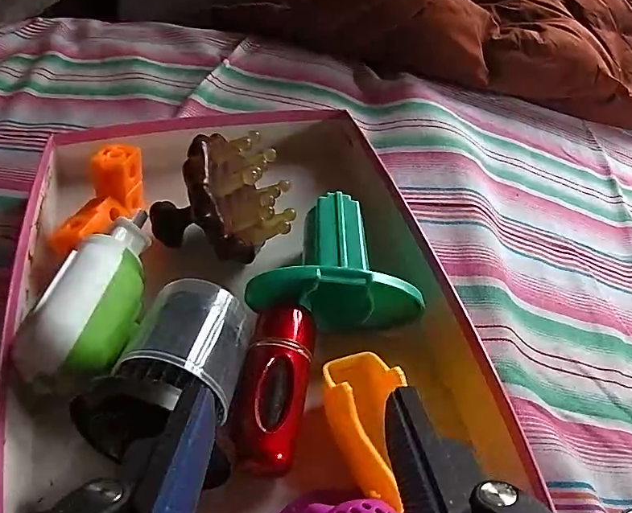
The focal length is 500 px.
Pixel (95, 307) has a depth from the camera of 0.163 meters.
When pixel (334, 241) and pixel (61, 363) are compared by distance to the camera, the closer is pixel (61, 363).
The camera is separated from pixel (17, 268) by 0.192 meters.
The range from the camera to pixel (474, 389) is 0.194 meters.
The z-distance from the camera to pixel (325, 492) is 0.174 meters.
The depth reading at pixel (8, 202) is 0.265 meters.
